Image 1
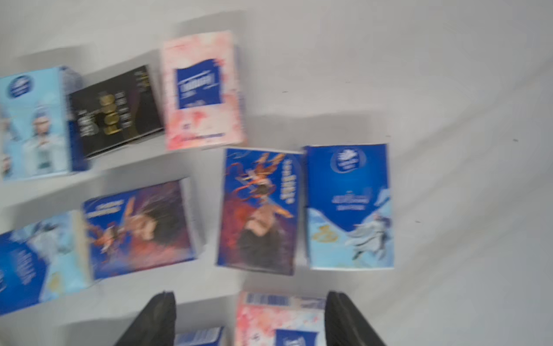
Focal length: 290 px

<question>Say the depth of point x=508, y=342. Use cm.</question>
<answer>22.2 cm</answer>
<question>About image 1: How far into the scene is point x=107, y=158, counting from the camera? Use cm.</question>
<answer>21.6 cm</answer>
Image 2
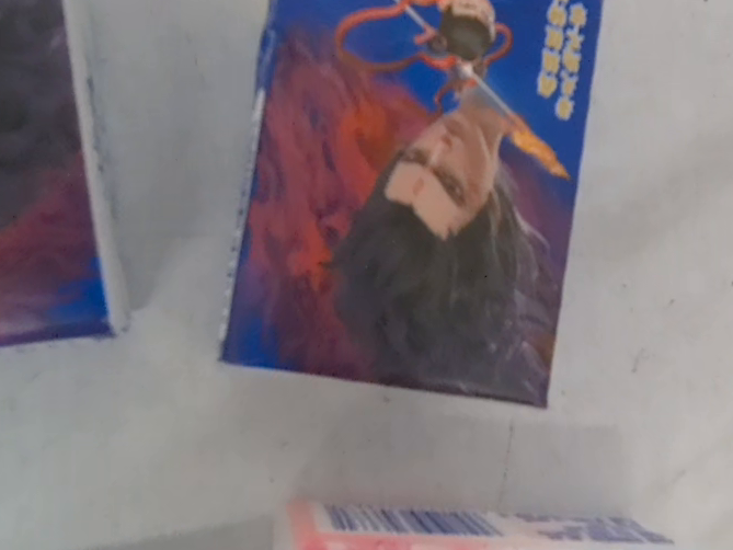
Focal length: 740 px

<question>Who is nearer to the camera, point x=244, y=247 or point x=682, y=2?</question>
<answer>Point x=244, y=247</answer>
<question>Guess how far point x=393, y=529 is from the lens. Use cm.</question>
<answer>11.2 cm</answer>
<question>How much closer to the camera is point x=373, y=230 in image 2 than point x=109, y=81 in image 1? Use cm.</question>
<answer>8.6 cm</answer>
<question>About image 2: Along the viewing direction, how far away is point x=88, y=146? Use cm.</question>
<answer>10.5 cm</answer>
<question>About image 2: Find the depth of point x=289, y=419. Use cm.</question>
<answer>13.4 cm</answer>
